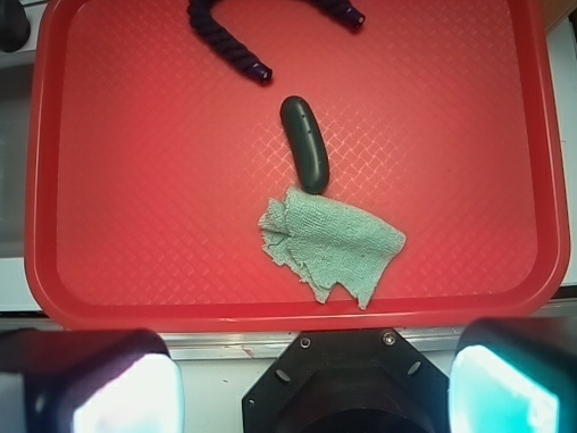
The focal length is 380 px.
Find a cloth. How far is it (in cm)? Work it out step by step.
Location: (332, 242)
Edge pixels: (267, 210), (380, 279)
Size in the image = √((380 - 267)² + (279 - 210)²) = 132 px
Physical size ≈ 9.6 cm
Distance from the camera = focal length · physical size / size in the image = 380 · 9.6 / 132 = 27.6 cm
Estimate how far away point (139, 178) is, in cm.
28.9
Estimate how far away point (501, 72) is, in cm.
28.7
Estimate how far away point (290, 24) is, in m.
0.294
